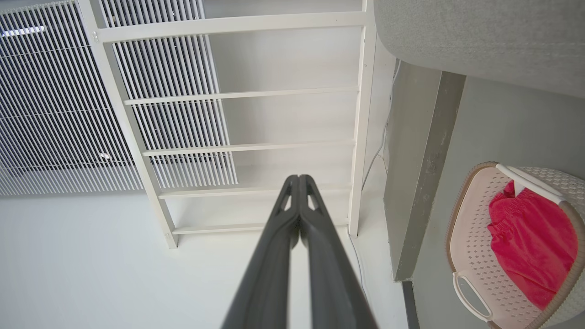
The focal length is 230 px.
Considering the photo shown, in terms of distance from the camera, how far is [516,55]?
168 millimetres

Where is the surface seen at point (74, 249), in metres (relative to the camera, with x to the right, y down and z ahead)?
(-1.076, 0.426, 1.038)

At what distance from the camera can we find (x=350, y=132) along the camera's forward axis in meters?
1.069

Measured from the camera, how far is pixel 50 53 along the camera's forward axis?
0.781 meters

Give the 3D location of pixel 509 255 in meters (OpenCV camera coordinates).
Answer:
(0.431, 0.185, 0.426)

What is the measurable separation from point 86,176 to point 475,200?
1563 millimetres

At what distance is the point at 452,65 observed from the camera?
0.260 m

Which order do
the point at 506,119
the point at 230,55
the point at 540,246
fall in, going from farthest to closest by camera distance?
1. the point at 230,55
2. the point at 506,119
3. the point at 540,246

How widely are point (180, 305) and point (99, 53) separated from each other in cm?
102.0

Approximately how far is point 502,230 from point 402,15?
448 mm

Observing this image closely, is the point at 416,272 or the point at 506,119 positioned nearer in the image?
the point at 506,119

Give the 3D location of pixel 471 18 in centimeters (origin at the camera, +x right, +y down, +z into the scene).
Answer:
(15.5, -12.7, 18.7)

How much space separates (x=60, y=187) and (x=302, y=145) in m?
1.307

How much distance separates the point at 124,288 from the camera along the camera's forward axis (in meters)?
0.983

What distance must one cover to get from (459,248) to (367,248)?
54.8 cm

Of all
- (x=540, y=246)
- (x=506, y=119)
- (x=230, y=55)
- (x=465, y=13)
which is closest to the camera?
(x=465, y=13)

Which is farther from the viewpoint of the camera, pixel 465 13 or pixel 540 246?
pixel 540 246

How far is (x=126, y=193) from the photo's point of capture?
1.131 metres

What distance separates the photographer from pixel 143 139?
2.784 feet

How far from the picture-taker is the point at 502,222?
16.87 inches

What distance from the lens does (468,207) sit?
1.555 ft

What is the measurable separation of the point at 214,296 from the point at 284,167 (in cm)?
66.1

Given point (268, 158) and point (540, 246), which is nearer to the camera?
point (540, 246)
